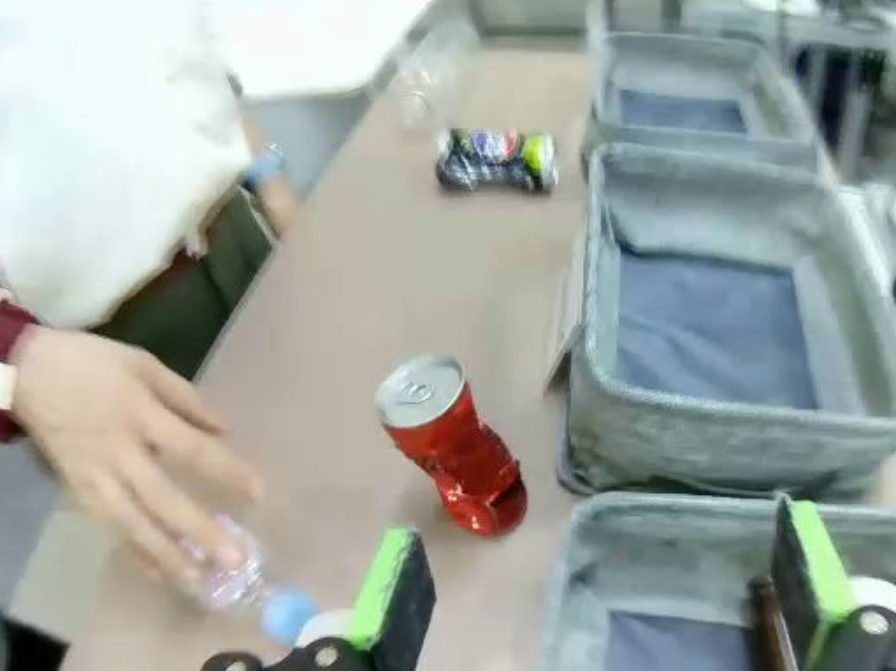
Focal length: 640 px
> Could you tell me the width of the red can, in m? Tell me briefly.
I'd say 0.044 metres.
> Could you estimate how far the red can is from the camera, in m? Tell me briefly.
0.333 metres or so.
